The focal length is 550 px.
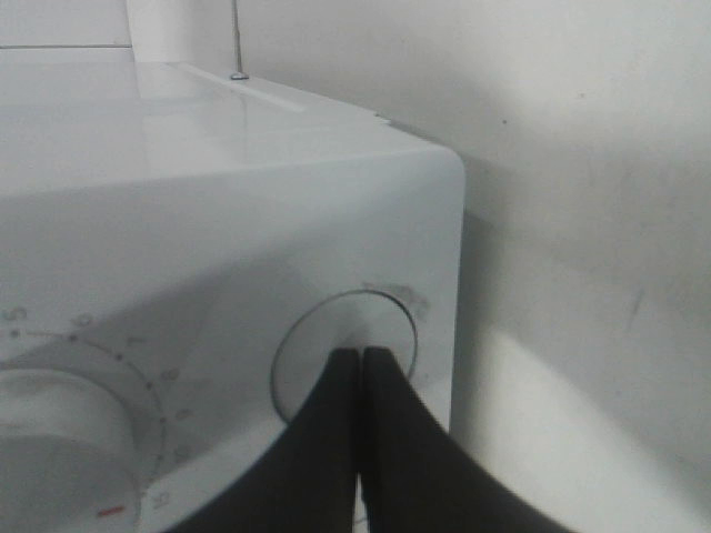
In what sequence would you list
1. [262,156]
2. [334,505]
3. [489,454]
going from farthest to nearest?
[489,454] → [262,156] → [334,505]

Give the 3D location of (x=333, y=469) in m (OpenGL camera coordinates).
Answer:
(-0.003, -0.030, -0.074)

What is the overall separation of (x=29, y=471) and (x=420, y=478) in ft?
0.185

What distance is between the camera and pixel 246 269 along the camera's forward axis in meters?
0.104

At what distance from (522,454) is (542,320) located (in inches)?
1.55

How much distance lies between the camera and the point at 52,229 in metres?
0.088

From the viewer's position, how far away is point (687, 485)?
102 millimetres

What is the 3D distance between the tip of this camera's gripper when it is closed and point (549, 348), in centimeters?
4.6

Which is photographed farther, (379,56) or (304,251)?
(379,56)

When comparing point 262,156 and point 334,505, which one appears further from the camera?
point 262,156

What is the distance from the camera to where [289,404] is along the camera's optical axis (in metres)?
0.119

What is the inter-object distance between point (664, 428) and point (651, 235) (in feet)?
0.119

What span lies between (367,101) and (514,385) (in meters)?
0.108

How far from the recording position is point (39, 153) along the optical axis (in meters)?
0.107

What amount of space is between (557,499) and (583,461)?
1.6 cm

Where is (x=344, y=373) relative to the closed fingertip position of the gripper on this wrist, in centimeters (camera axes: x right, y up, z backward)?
(-0.2, 0.8, 1.8)

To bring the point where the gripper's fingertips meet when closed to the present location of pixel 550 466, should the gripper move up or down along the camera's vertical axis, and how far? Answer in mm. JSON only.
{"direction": "down", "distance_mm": 22}

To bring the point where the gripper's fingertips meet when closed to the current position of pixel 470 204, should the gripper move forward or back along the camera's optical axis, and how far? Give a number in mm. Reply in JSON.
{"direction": "forward", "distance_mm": 29}

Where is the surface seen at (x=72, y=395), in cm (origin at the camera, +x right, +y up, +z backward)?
(-4.5, -2.4, -8.9)

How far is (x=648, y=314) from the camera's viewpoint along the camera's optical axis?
0.341 feet

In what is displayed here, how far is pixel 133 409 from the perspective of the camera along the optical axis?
0.102 m

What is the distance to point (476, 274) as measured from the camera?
0.496ft

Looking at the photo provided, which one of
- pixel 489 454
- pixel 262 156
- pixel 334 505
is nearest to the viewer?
pixel 334 505

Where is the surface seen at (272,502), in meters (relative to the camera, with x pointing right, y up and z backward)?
(-0.010, -0.030, -0.065)

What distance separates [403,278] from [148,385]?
2.18 inches

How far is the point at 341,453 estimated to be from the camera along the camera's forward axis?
7.8cm

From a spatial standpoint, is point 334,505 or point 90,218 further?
point 90,218
